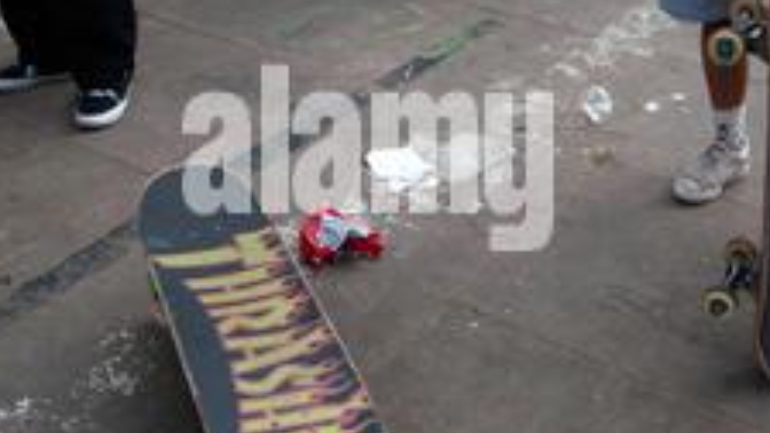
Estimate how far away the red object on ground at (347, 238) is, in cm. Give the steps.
Edge pixels: (297, 246), (383, 233)
True size ≈ 24.9 cm
Apparent size = √((383 − 297)² + (246 − 233)²) = 87 px
Focal length ≈ 1020 px
Distance = focal length × true size ÷ apparent size = 1020 × 24.9 ÷ 87 = 291.9 cm
